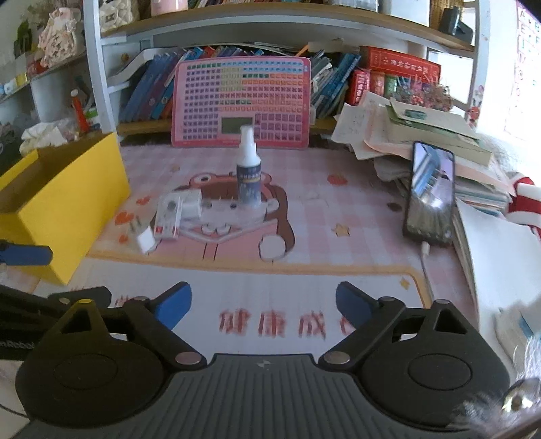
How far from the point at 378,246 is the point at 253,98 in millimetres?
403

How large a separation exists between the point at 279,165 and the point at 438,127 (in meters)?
0.309

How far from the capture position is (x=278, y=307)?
0.789 feet

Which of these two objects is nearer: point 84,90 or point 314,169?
point 314,169

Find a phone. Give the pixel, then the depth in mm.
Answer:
[429,192], 298 mm

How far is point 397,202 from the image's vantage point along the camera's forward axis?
37.7 centimetres

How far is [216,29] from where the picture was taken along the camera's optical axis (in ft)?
1.919

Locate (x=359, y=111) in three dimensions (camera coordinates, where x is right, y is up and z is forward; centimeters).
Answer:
(21.1, 24.6, 47.9)

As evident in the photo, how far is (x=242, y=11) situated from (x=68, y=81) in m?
0.825

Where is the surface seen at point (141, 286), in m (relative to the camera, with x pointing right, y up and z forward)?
(-0.135, -0.069, 0.256)

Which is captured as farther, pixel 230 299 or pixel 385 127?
pixel 385 127

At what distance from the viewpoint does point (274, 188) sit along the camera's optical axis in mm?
407

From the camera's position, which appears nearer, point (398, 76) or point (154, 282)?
point (154, 282)

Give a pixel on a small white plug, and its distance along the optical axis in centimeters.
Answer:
(146, 240), 29.4 centimeters

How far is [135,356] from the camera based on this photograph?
0.172ft

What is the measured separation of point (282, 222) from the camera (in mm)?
341

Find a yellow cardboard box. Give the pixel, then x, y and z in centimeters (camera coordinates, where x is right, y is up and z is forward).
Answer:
(71, 203), at (-24.5, 2.8, 25.6)

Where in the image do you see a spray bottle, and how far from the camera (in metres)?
(249, 172), 0.324 metres

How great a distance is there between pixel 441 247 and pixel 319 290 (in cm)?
19.1

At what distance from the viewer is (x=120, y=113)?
0.613 metres

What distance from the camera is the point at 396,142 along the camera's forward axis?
357 mm
